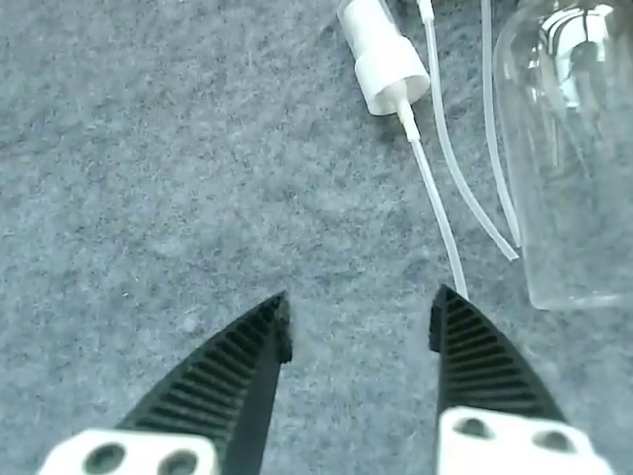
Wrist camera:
<question>distance camera point (229, 118)
a: 8.4 cm b: 1.8 cm c: 3.9 cm d: 18.0 cm</question>
<answer>d</answer>
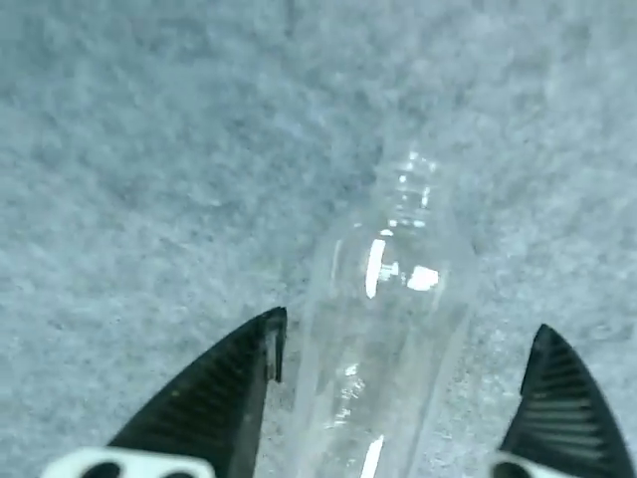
<question>distance camera point (176, 229)
a: 13.3 cm b: 7.8 cm</question>
<answer>a</answer>
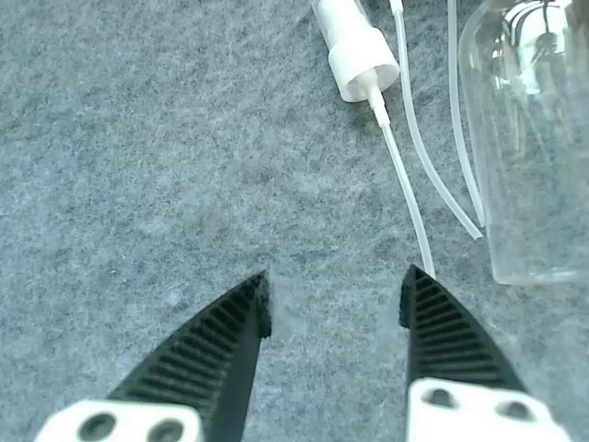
<question>distance camera point (521, 191)
a: 7.9 cm b: 15.1 cm</question>
<answer>b</answer>
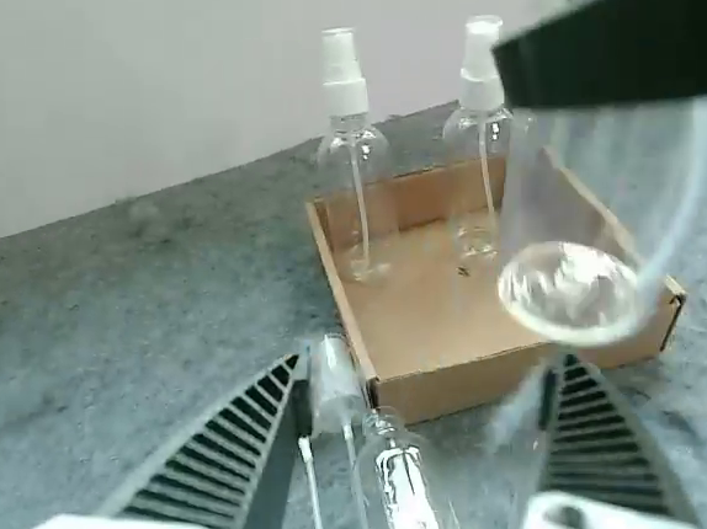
<question>distance camera point (185, 58)
a: 41.8 cm b: 136.3 cm c: 23.1 cm d: 75.5 cm</question>
<answer>a</answer>
